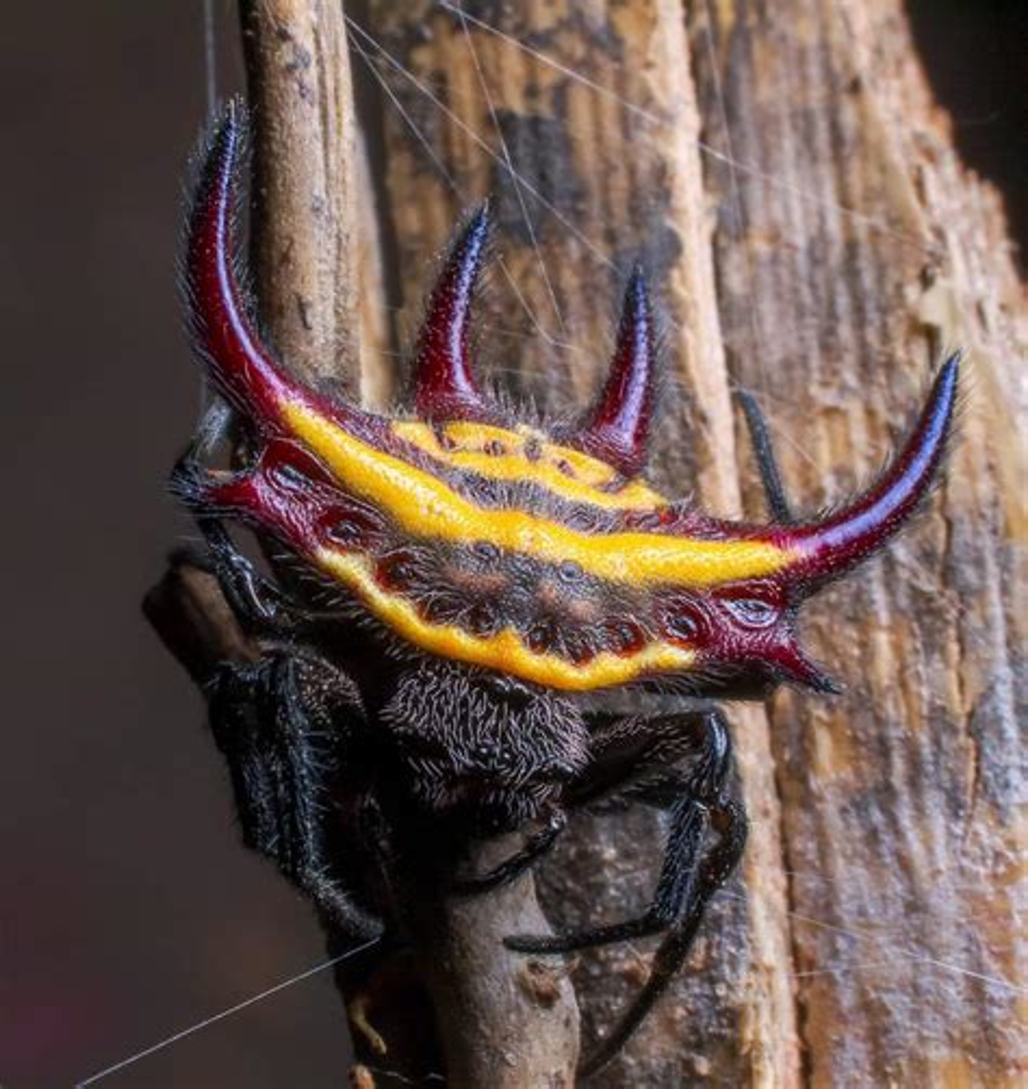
What's the spider at (484,606)'s width? (Unit: cm)
=> ~1.6 cm
Depth of the spider at (484,606) from the viewer? (Unit: cm)
=> ~4.5 cm
